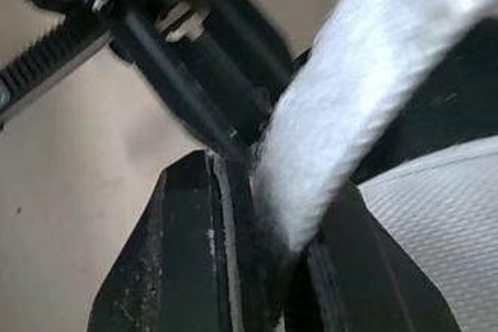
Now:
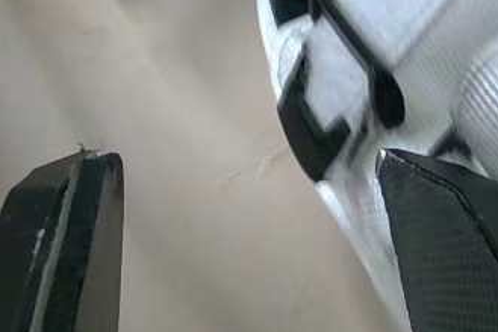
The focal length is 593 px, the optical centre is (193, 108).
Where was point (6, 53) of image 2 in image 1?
[35, 197]
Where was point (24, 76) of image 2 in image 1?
[47, 223]
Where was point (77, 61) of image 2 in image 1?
[93, 214]
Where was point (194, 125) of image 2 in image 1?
hidden
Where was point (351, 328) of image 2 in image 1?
out of view
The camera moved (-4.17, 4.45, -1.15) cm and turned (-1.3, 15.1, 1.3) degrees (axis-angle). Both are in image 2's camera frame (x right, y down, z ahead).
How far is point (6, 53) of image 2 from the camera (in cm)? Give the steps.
In image 1: (35, 197)
Lens distortion: small
Corrected for the turn = (35, 197) rotated by (1.3, -15.1, -1.3) degrees = (-146, 199)
Shift in x = -146 - 6 = -152 px
Pixels from centre = -146 - 193 = -339 px
Depth = (focal length * move right - pixels from centre * move ahead) / shift = (593 * (-4.17) - (-339) * (-1.15)) / (-152) = (-2472.81 - 389.85) / (-152) = -2862.66 / (-152) = 18.8 cm
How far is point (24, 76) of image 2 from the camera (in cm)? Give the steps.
In image 1: (47, 223)
Lens distortion: small
Corrected for the turn = (47, 223) rotated by (1.3, -15.1, -1.3) degrees = (-131, 226)
Shift in x = -131 - 24 = -155 px
Pixels from centre = -131 - 193 = -324 px
Depth = (focal length * move right - pixels from centre * move ahead) / shift = (593 * (-4.17) - (-324) * (-1.15)) / (-155) = (-2472.81 - 372.6) / (-155) = -2845.41 / (-155) = 18.4 cm
